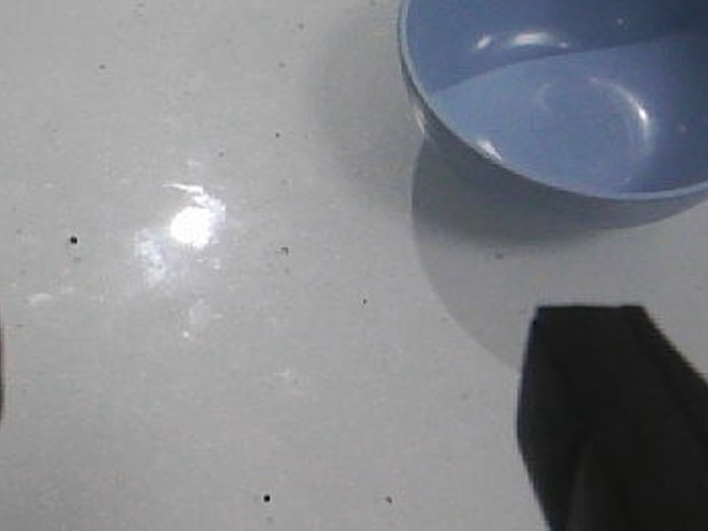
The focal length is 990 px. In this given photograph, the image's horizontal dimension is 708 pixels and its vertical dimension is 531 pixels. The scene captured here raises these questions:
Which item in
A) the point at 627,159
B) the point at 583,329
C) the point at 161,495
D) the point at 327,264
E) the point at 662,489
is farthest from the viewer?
the point at 627,159

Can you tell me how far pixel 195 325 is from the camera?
344 mm

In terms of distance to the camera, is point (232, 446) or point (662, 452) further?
point (232, 446)

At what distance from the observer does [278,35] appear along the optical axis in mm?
411

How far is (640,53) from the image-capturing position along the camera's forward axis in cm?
40.1

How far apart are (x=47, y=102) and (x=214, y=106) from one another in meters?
0.067

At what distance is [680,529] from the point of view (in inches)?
3.20

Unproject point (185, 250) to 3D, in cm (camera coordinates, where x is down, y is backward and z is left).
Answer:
(-0.5, -35.8, 6.1)

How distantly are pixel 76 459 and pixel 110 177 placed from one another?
107mm

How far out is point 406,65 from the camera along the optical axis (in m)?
0.334

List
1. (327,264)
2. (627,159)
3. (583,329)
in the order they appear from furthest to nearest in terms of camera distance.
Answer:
(627,159), (327,264), (583,329)

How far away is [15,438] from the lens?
1.055ft

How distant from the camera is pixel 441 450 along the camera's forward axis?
1.082 feet

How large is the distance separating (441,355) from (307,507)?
6.7 cm

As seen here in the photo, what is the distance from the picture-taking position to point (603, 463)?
8.9 cm

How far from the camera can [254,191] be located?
0.372 metres

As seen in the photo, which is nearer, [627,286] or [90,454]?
[90,454]

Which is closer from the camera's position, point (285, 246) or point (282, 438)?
point (282, 438)

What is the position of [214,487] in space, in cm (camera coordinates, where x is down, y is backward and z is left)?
(6.8, -31.9, 4.4)

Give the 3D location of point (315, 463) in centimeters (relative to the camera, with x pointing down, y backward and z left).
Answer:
(6.1, -32.5, 1.3)

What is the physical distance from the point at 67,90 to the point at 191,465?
0.531 ft

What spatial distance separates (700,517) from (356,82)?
334 mm

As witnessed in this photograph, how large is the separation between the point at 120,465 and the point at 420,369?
0.335ft
